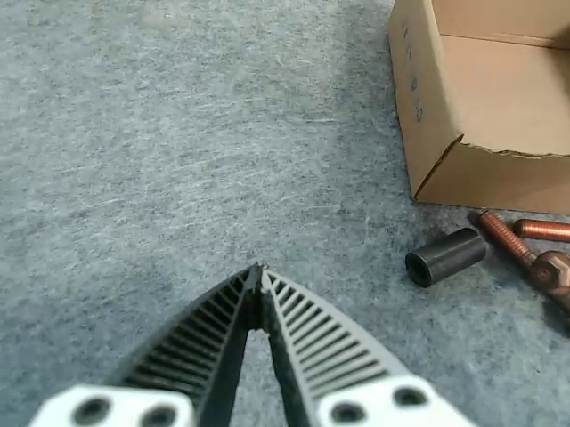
(1) How far is the spot at (36, 21) located from the loose sleeve at (445, 256) (centimeters)?
Solution: 29.9
(2) Looking at this photo, is the spot at (36, 21) or the spot at (232, 221) farther from where the picture was taken?
Solution: spot at (36, 21)
(3) Can you tell me whether the loose sleeve at (445, 256) or the spot at (226, 22) is closer to the camera?
Solution: loose sleeve at (445, 256)
(4) What's the range from the camera to the spot at (213, 247) (centimeters)?
Solution: 19.5
